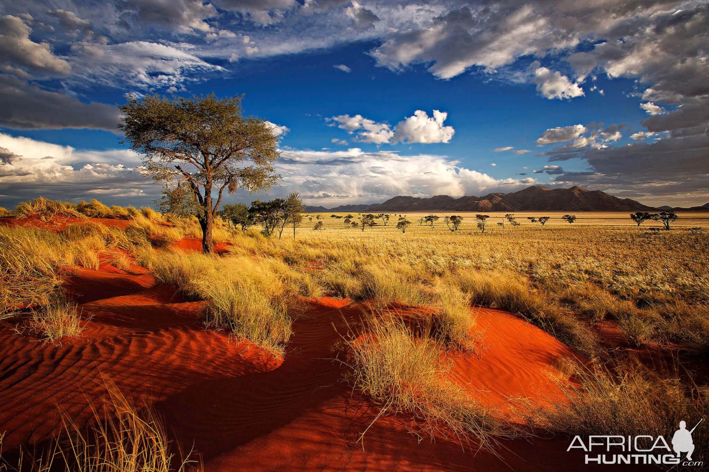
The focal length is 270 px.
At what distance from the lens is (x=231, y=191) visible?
53.9ft

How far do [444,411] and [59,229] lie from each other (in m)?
21.0

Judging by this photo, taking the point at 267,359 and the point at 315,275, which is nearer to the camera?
the point at 267,359

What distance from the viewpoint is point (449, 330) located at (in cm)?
571

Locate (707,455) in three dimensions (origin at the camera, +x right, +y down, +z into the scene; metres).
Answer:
(2.86, 1.78, 2.20)

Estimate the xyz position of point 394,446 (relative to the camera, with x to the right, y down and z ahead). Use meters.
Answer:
(0.38, 2.01, 2.59)

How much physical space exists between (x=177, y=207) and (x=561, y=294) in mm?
17835

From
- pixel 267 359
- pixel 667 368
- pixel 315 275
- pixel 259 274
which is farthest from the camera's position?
pixel 315 275

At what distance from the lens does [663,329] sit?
7551 mm

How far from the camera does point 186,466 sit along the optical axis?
234 centimetres

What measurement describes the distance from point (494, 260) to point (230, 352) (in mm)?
19604

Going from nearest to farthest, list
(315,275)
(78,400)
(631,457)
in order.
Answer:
(631,457), (78,400), (315,275)

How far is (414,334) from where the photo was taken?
217 inches

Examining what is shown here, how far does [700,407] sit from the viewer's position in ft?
8.57

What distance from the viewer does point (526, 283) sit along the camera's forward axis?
40.4 ft

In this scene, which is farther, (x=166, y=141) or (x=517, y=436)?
(x=166, y=141)

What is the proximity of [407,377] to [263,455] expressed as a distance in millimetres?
1774

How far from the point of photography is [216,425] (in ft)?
9.93

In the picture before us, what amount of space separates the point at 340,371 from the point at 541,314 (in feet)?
22.8

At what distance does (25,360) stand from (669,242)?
46367 mm

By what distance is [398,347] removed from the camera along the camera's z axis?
12.0ft

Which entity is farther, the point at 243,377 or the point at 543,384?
the point at 543,384

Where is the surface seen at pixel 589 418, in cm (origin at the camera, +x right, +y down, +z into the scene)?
(249, 193, 287)
